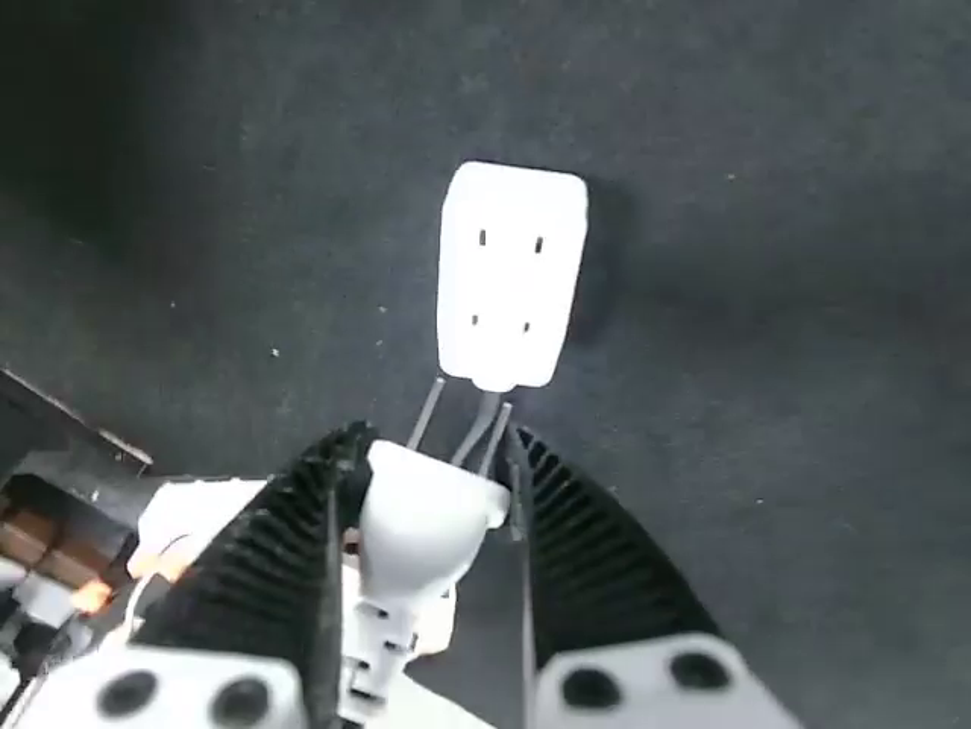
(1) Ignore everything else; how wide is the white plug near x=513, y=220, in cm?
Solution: 3.0cm
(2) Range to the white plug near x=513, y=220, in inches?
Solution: 5.7in
